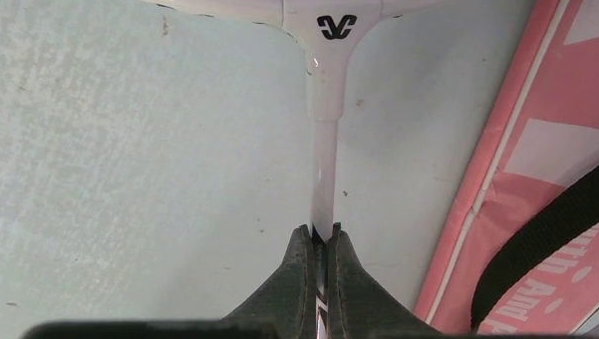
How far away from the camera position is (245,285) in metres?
0.226

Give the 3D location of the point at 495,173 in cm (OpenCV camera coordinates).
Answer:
(8.7, 0.2, 18.4)

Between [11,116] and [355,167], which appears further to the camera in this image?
[355,167]

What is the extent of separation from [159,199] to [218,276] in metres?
0.056

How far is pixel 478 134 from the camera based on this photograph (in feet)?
0.626

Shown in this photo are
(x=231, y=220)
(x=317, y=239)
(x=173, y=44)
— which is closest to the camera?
(x=317, y=239)

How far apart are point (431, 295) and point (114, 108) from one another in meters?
0.182

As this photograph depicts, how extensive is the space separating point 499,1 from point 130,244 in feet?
0.598

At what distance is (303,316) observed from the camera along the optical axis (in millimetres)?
76

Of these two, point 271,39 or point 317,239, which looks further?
point 271,39

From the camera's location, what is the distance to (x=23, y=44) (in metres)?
0.141

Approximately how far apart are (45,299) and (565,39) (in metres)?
0.248

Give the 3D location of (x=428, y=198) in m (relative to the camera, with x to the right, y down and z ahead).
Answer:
(0.064, 0.015, 0.210)

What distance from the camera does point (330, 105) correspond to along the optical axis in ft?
0.341

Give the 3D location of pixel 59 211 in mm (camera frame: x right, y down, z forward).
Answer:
(-97, 17, 180)

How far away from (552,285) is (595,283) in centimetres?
4.1

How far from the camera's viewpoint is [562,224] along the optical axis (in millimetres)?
172

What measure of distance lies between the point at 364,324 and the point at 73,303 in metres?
0.190

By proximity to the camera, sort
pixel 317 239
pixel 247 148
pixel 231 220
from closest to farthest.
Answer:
pixel 317 239 < pixel 247 148 < pixel 231 220

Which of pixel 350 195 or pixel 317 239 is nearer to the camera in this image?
pixel 317 239

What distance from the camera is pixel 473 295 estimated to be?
21.3 centimetres

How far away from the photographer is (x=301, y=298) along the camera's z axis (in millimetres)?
85

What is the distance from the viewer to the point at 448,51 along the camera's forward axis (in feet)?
0.541
